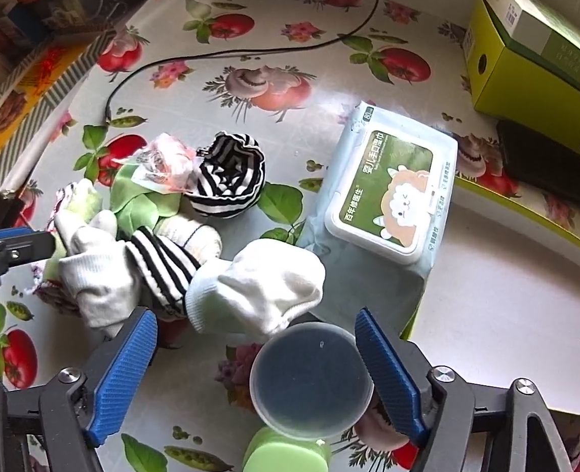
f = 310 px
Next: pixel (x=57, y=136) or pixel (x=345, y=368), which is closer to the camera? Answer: pixel (x=345, y=368)
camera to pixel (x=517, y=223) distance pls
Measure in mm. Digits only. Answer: 231
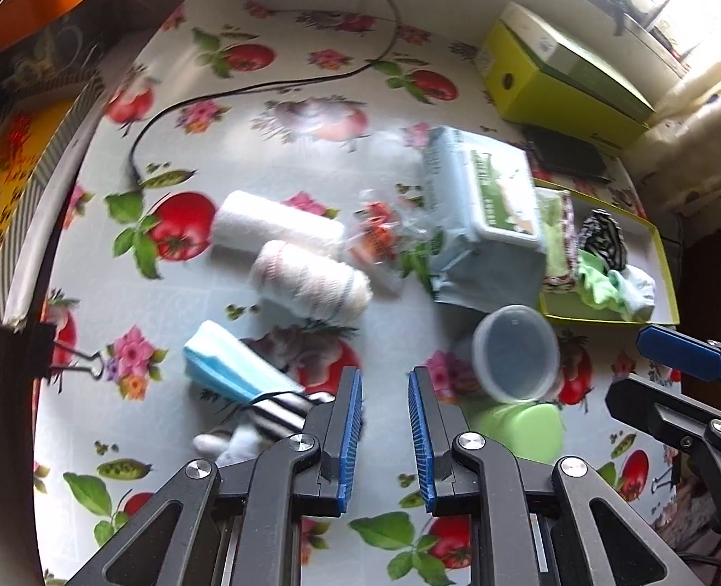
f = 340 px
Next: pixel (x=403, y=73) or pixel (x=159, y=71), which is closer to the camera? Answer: pixel (x=159, y=71)
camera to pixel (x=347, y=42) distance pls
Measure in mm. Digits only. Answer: 378
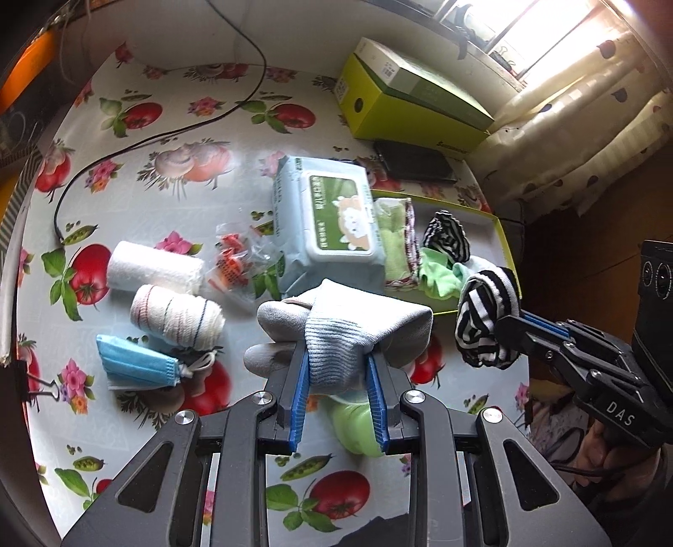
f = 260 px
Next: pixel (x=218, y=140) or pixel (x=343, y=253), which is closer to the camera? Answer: pixel (x=343, y=253)
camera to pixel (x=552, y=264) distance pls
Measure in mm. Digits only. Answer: 727
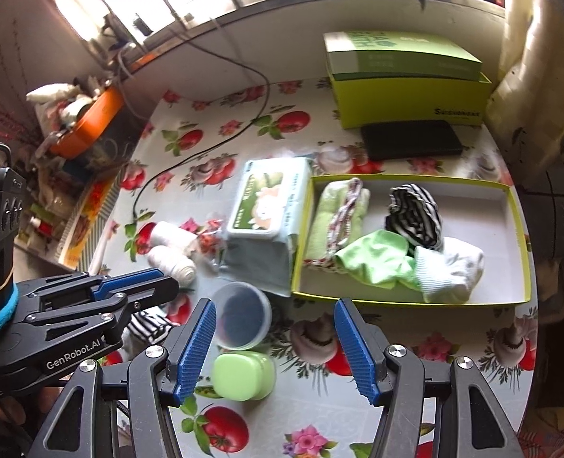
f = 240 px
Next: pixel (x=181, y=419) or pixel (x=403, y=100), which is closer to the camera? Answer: pixel (x=181, y=419)
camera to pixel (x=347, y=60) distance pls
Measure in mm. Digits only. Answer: 268
